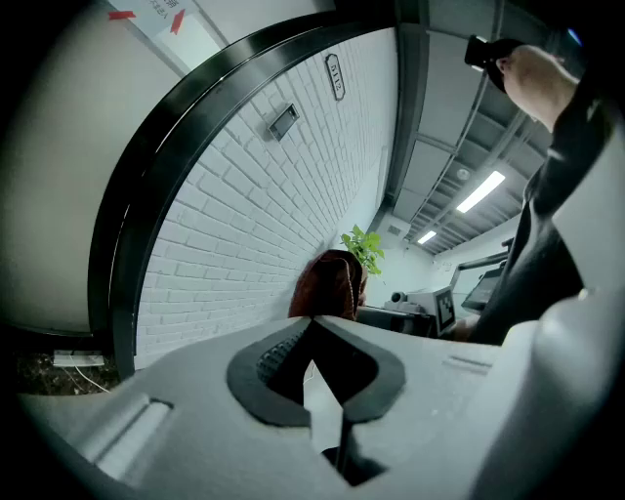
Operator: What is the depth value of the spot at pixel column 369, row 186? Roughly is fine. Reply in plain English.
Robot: Approximately 1991 millimetres.
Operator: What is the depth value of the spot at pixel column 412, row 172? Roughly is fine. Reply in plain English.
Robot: Approximately 2303 millimetres.
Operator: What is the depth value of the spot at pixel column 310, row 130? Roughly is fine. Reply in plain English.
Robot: Approximately 603 millimetres.
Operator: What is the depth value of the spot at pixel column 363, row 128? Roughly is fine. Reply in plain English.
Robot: Approximately 1021 millimetres.
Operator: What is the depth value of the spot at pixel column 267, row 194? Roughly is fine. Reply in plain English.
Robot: Approximately 609 millimetres.
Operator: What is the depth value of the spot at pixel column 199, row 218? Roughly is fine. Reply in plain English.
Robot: Approximately 409 millimetres.
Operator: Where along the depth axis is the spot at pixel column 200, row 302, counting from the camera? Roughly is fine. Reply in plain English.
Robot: The depth is 544 millimetres.
